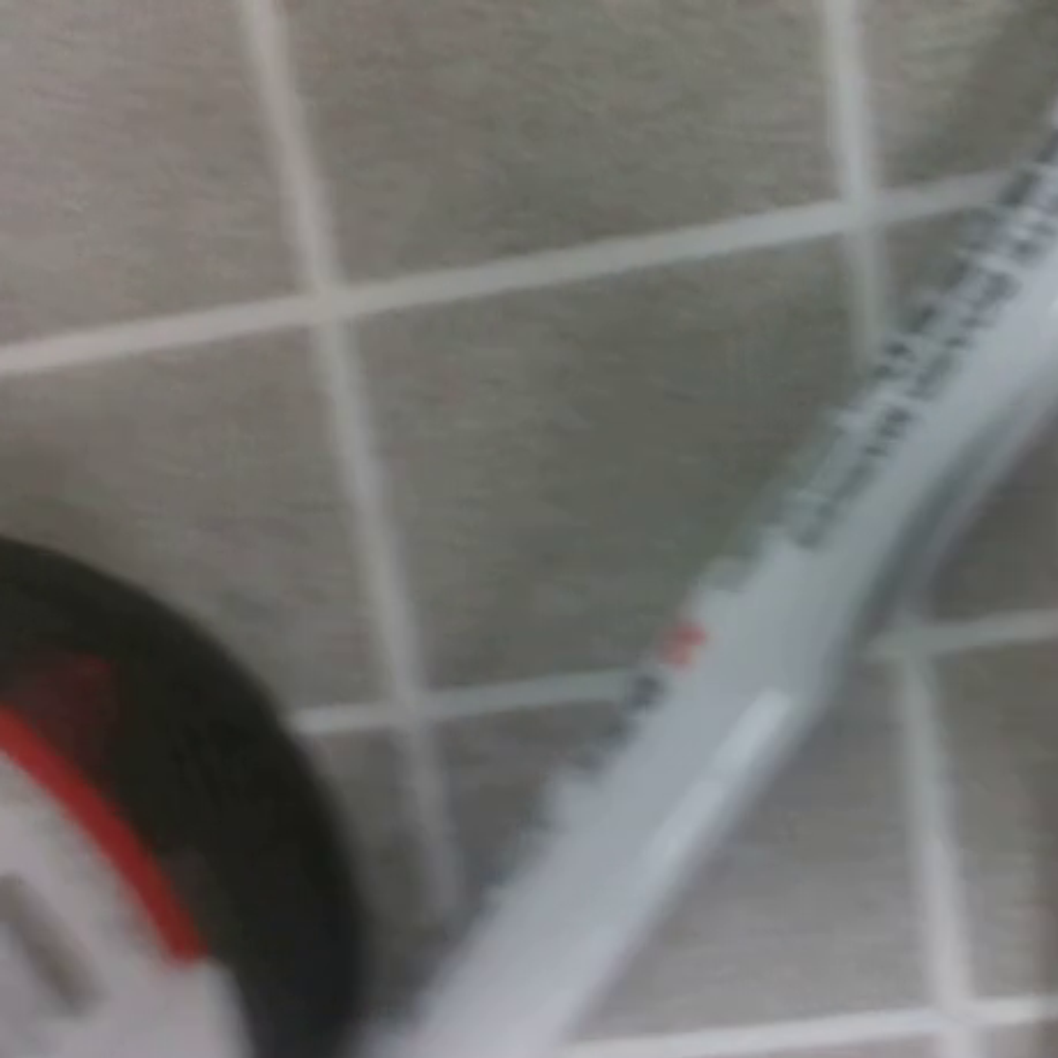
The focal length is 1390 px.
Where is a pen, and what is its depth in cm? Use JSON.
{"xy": [900, 439], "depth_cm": 11.6}
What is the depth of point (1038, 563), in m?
0.132
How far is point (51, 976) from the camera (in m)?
0.108
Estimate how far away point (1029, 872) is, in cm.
14.1
